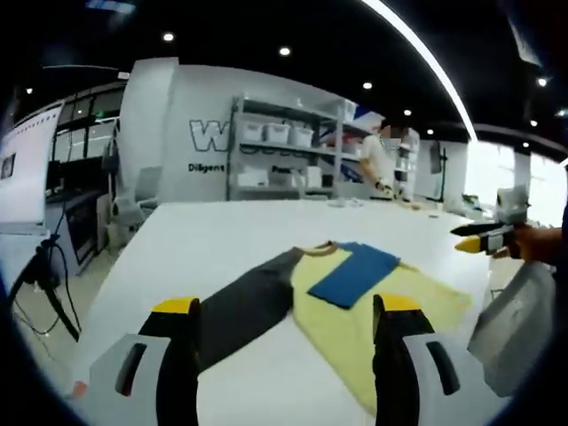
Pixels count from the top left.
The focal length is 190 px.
Of the point at (x=284, y=149) and the point at (x=215, y=216), which is a longer way from the camera?
Answer: The point at (x=284, y=149).
distance from camera to the point at (x=420, y=82)?
Answer: 2.44 m.
is the point at (x=433, y=220) behind the point at (x=295, y=293) depth-wise
Return a boolean.
Answer: True
Estimate the camera's range to the point at (x=131, y=195).
Answer: 1.75 m.
